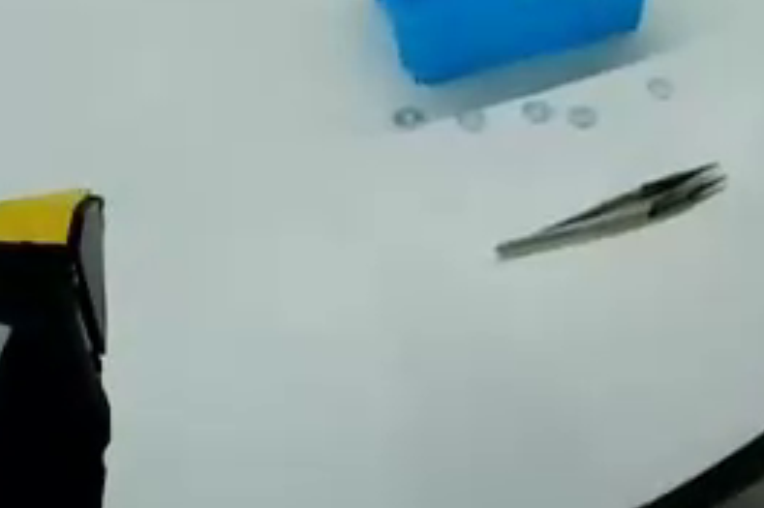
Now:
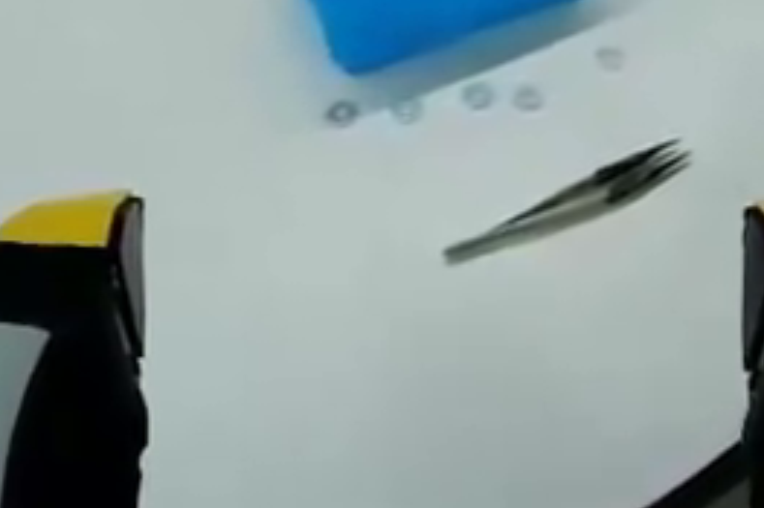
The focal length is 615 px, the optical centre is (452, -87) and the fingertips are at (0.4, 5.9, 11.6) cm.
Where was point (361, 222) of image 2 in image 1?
[417, 219]
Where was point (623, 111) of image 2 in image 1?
[669, 135]
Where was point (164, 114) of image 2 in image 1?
[226, 109]
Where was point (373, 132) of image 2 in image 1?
[435, 137]
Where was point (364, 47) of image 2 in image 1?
[435, 60]
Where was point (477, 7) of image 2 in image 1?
[541, 31]
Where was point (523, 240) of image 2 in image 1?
[569, 244]
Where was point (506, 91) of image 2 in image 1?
[563, 109]
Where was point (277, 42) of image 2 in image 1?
[341, 50]
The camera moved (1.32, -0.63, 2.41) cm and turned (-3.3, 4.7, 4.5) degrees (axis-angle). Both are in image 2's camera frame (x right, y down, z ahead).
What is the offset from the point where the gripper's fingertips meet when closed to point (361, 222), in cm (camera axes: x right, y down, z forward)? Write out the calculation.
Match in image 1: (417, 219)
Lens distortion: noticeable, but triangulation still works here
Corrected for the turn = (417, 219) rotated by (3.3, -4.7, -4.5) degrees = (390, 181)
Disparity in y = 181 − 222 = -41 px
Pixels from centre = 181 − (-87) = 268 px
Depth = (focal length × move down − pixels from centre × move ahead) / disparity = (615 × (-0.63) − 268 × 2.41) / (-41) = (-387.45 − 645.88) / (-41) = -1033.33 / (-41) = 25.2 cm
Right of the camera ≈ -4.1 cm
Down from the camera ≈ 14.1 cm
From the fingertips = (right, down, depth) − fingertips = (-4.1, 14.1, 25.2) − (0.4, 5.9, 11.6) = (-4.5, 8.2, 13.6) cm
Would the fingertips close on that exact spot? no
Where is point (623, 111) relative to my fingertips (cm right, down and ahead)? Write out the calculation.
Match in image 1: (669, 135)
Lens distortion: too large to triangulate
Depth by eye ≈ 28.9 cm
Right of the camera ≈ 8.6 cm
Down from the camera ≈ 10.0 cm
From the fingertips = (right, down, depth) − fingertips = (8.6, 10.0, 28.9) − (0.4, 5.9, 11.6) = (8.2, 4.1, 17.3) cm
Would the fingertips close on that exact spot? no
